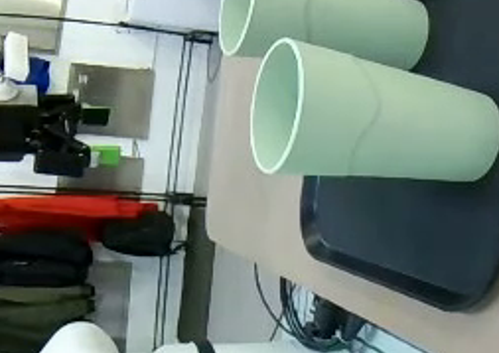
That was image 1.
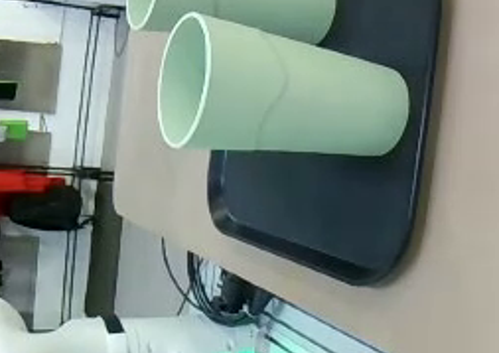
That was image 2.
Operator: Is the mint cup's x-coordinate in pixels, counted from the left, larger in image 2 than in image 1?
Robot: No.
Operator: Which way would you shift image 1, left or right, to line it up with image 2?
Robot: Left.
